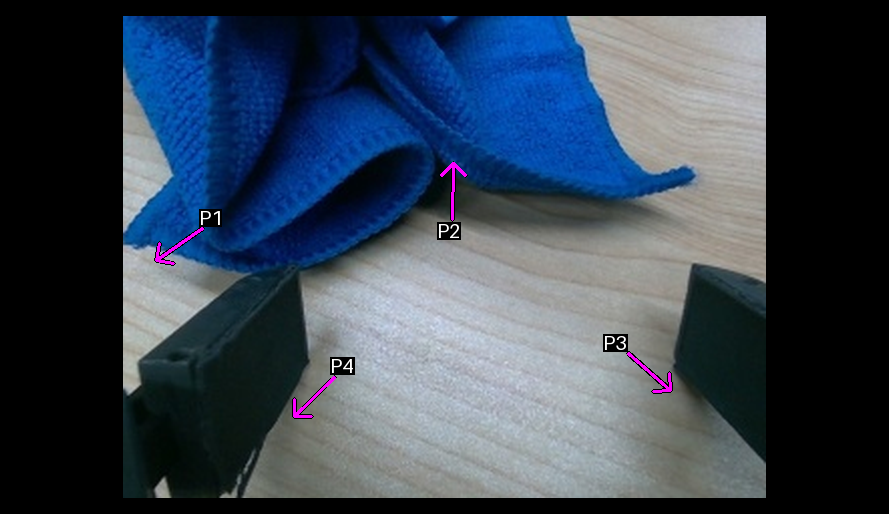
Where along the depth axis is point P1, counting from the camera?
From the lens, point P1 is about 4.5 in away.
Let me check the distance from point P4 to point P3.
The Euclidean distance from point P4 to point P3 measures 3.3 in.
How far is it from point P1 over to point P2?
Measured point to point, point P1 and point P2 are 3.2 in apart.
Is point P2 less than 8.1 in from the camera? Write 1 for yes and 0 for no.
1
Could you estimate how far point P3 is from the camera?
The camera sees point P3 at a depth of 3.8 in.
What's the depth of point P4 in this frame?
Along the camera's viewing axis, point P4 is 3.8 in out.
